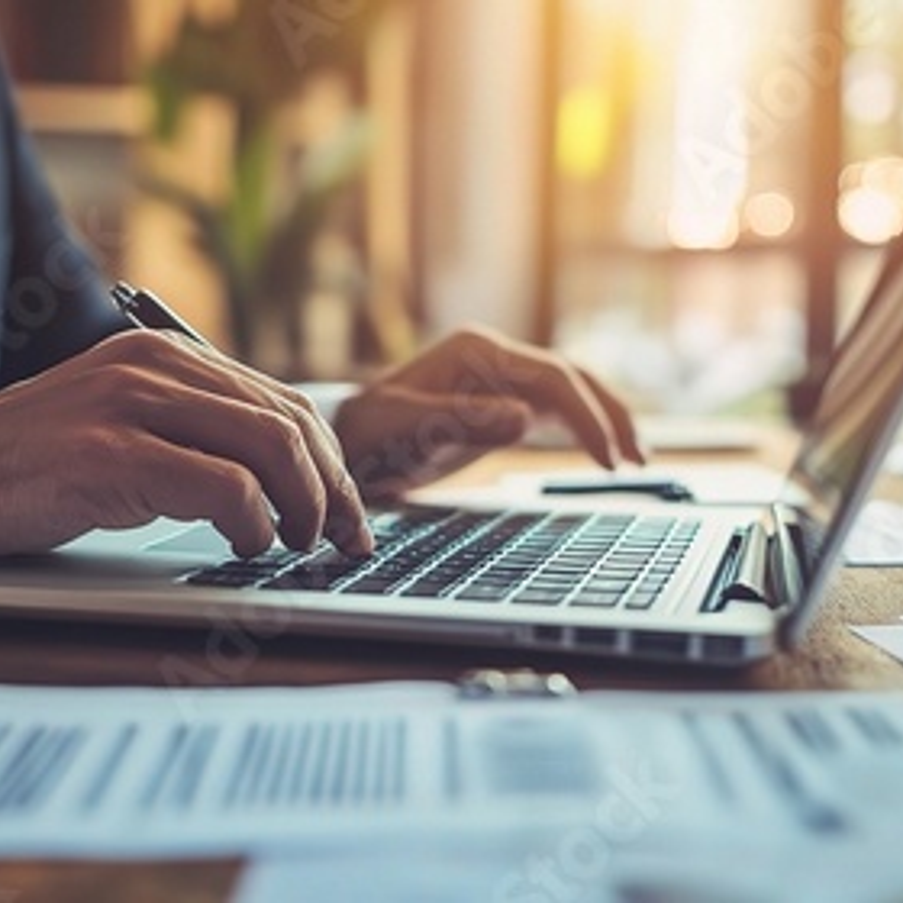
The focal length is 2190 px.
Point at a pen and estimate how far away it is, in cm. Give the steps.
Location: (149, 311)
Edges: (111, 288), (208, 343)
Span in pixels = √((208 - 111)² + (343 - 288)²) = 112 px
Actual span ≈ 4.0 cm
Depth = focal length × actual span / span in pixels = 2190 × 4.0 / 112 = 78.2 cm
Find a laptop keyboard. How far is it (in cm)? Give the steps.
Location: (485, 562)
Edges: (188, 582), (685, 549)
Span in pixels = √((685 - 188)² + (582 - 549)²) = 498 px
Actual span ≈ 16.5 cm
Depth = focal length × actual span / span in pixels = 2190 × 16.5 / 498 = 72.6 cm
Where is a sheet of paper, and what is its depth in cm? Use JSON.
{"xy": [295, 772], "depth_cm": 53.1}
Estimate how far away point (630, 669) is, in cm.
61.8
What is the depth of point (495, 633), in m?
0.619
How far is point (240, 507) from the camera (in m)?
0.674
